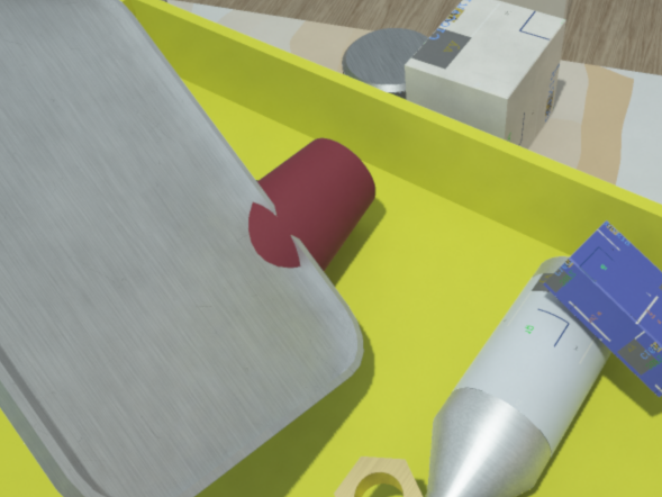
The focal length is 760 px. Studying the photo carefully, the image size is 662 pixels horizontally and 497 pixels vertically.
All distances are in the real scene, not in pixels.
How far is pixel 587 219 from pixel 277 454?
24.8 cm

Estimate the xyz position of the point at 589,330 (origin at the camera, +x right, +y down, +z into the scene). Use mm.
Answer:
(146, 46, 418)

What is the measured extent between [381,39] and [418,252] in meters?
0.212

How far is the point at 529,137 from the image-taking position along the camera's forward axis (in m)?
0.589

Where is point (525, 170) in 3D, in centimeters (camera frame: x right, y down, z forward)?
(12.9, -5.2, 49.4)

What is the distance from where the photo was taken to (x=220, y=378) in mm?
387

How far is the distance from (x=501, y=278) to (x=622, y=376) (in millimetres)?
104

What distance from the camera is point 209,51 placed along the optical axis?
637 mm

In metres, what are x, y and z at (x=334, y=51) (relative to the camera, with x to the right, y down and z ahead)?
(0.003, -0.182, 0.705)

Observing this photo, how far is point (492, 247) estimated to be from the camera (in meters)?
0.536

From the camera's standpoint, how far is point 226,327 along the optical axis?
0.408m

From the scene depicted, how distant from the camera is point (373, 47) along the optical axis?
0.645 meters

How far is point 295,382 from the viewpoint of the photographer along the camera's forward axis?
41.5 cm

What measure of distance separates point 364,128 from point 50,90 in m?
0.230

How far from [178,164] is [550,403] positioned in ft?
0.827

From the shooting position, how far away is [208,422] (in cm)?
36.8

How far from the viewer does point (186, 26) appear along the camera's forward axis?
0.634m

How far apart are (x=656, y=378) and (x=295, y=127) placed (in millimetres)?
361
